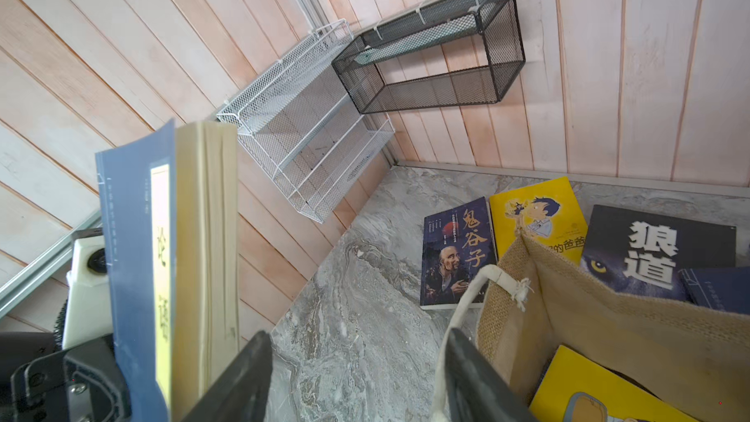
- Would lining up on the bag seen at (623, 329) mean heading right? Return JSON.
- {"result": true}
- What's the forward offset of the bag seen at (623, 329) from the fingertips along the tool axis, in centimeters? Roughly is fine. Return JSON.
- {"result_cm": 12}
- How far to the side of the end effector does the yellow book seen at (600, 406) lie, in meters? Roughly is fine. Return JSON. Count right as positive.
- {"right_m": 0.28}
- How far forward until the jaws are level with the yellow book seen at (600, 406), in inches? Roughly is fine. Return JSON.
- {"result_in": 5}
